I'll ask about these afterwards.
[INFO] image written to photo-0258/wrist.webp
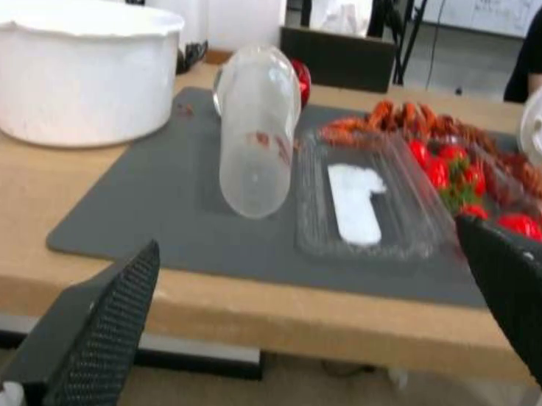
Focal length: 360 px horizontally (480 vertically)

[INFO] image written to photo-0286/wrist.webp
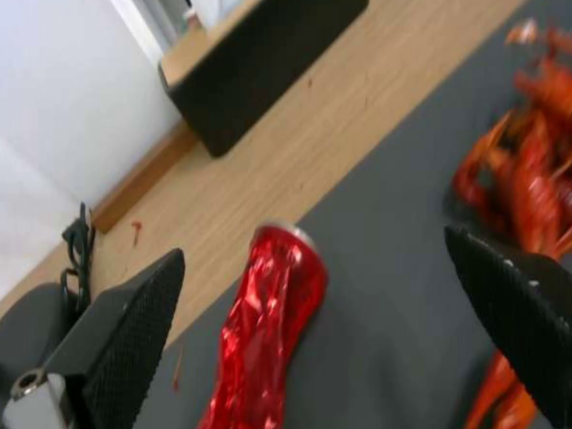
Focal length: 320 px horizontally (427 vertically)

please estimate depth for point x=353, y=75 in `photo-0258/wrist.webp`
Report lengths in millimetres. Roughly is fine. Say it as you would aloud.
seven hundred twenty-three millimetres
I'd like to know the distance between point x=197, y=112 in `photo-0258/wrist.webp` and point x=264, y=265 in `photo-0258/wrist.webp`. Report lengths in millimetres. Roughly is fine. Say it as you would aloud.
two hundred ninety-five millimetres
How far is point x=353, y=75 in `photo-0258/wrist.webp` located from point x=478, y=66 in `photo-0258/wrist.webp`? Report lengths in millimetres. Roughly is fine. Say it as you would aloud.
two thousand five hundred nineteen millimetres
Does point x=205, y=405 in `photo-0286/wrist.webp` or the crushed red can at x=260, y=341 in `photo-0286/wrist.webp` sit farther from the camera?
point x=205, y=405 in `photo-0286/wrist.webp`
